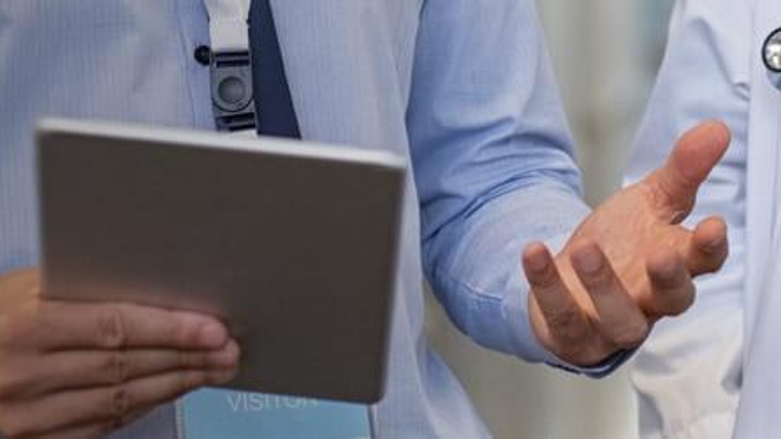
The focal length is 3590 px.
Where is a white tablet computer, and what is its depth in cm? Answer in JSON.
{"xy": [233, 243], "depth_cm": 214.5}
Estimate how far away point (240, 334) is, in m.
2.221
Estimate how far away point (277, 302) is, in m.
2.193
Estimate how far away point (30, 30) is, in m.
2.453
